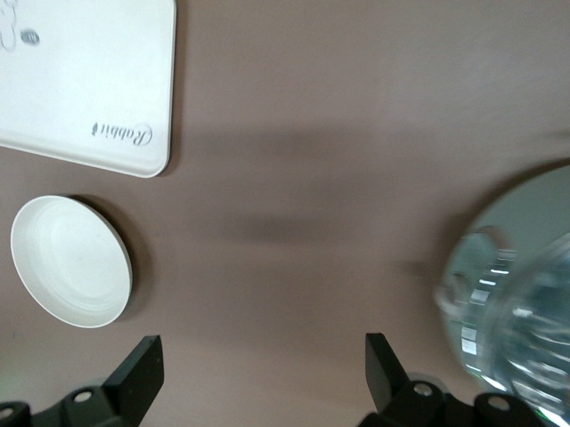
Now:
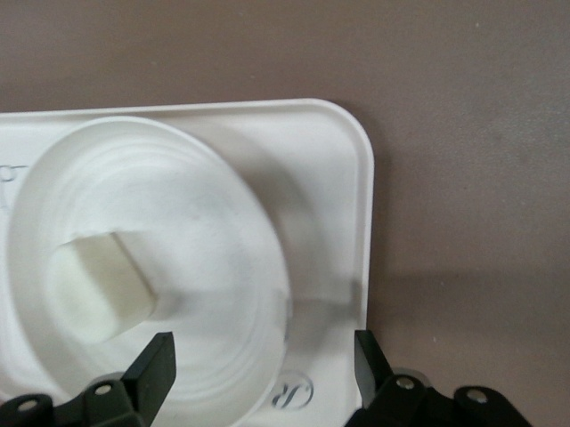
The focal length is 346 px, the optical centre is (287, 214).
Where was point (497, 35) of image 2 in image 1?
out of view
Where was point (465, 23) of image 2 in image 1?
out of view
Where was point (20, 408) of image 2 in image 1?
on the gripper
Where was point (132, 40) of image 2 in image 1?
out of view
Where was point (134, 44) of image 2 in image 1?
out of view
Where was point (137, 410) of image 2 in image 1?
on the gripper
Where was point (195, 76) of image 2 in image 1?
out of view
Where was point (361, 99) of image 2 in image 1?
out of view
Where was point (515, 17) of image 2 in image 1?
out of view
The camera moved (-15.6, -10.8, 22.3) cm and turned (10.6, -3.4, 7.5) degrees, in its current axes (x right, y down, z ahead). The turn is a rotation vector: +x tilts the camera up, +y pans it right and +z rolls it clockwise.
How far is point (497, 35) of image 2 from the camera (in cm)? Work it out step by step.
In image 1: out of view, so can't triangulate
Estimated depth ≈ 15.4 cm
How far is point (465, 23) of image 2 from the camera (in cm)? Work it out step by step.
In image 1: out of view, so can't triangulate
Estimated depth ≈ 15.7 cm
